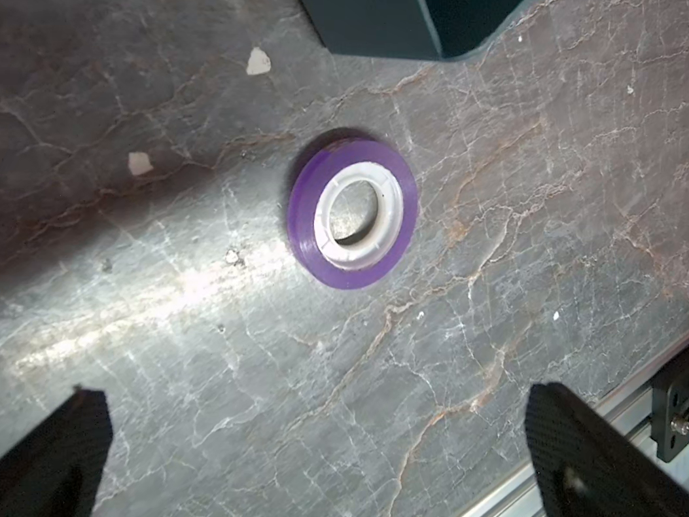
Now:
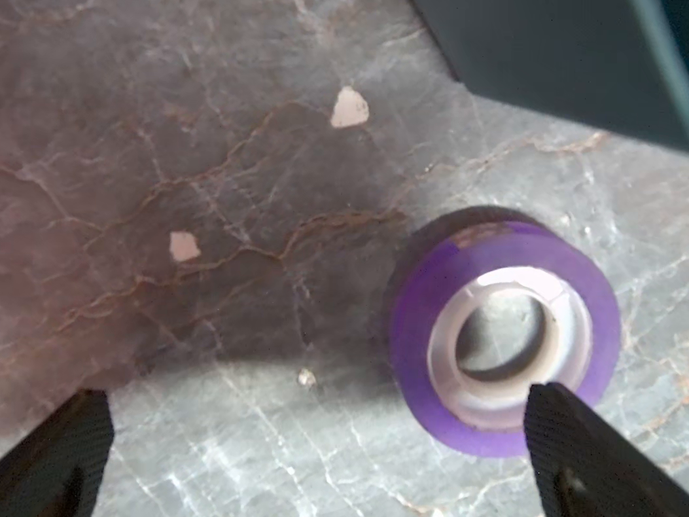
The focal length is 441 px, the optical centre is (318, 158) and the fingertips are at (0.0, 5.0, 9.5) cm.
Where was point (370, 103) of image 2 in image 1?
[271, 59]
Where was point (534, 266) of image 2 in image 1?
[372, 161]
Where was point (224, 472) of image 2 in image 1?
[170, 341]
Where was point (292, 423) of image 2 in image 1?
[221, 293]
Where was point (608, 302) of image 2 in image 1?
[411, 183]
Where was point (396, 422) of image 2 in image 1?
[292, 282]
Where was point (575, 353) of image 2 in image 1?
[394, 218]
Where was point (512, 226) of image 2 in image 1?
[358, 139]
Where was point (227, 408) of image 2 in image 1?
[172, 289]
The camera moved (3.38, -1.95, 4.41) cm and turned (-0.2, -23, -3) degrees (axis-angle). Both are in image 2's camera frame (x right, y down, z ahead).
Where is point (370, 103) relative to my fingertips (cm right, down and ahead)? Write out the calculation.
Same point in image 1: (271, 59)
Lens distortion: small
Corrected for the turn = (271, 59) rotated by (0.2, 23, 3) degrees = (458, 56)
Parallax in x = 458 − 370 = 88 px
Pixels from centre = 458 − 318 = 140 px
Depth = (focal length × move right − pixels from centre × move ahead) ÷ parallax = (441 × 3.38 − 140 × 4.41) ÷ 88 = (1490.58 − 617.4) ÷ 88 = 873.18 ÷ 88 = 9.9 cm
Right of the camera = (x − centre x) × depth ÷ focal length = (370 − 318) × 9.9 ÷ 441 = 1.2 cm
Down from the camera = (y − centre y) × depth ÷ focal length = (103 − 158) × 9.9 ÷ 441 = -1.2 cm
Offset = (right, down, depth) − fingertips = (1.2, -1.2, 9.9) − (0.0, 5.0, 9.5) = (1.2, -6.2, 0.4) cm
Between the fingers? no
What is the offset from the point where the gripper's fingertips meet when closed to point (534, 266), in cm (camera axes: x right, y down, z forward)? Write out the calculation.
Same point in image 1: (372, 161)
Lens distortion: small
Corrected for the turn = (372, 161) rotated by (0.2, 23, 3) degrees = (572, 168)
Parallax in y = 168 − 266 = -98 px
Pixels from centre = 168 − 158 = 10 px
Depth = (focal length × move down − pixels from centre × move ahead) ÷ parallax = (441 × (-1.95) − 10 × 4.41) ÷ (-98) = (-859.95 − 44.1) ÷ (-98) = -904.05 ÷ (-98) = 9.2 cm
Right of the camera ≈ 4.5 cm
Down from the camera ≈ 2.1 cm
Offset = (right, down, depth) − fingertips = (4.5, 2.1, 9.2) − (0.0, 5.0, 9.5) = (4.5, -2.9, -0.3) cm
Between the fingers? no
